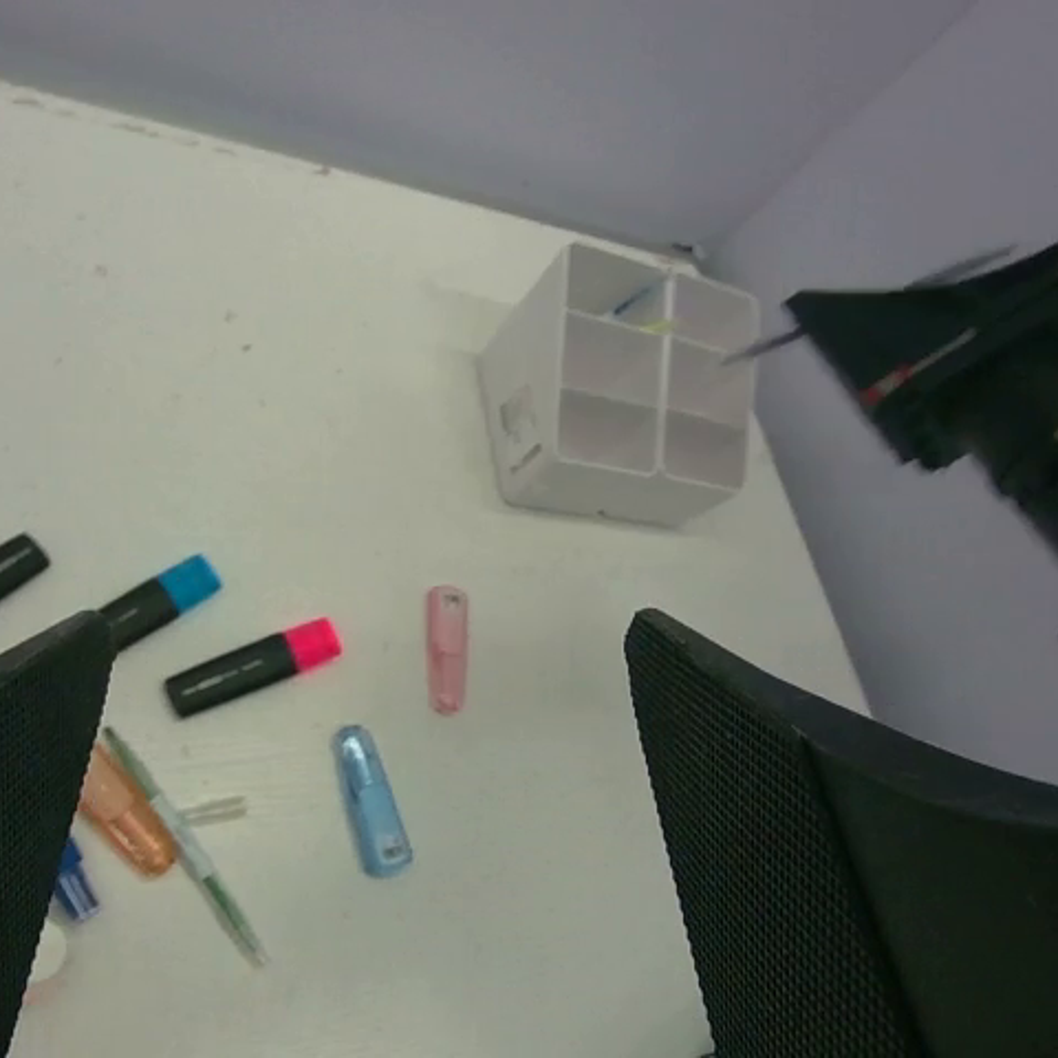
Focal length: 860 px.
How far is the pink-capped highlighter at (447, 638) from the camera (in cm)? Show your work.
Physical size ≈ 8.3 cm
Opposite edges: (447, 587), (447, 713)
Size in pixels = 713 - 587 = 126 px
Depth = focal length · physical size / size in pixels = 860 · 8.3 / 126 = 56.7 cm
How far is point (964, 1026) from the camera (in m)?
0.07
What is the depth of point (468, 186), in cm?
83.3
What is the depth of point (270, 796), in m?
0.47
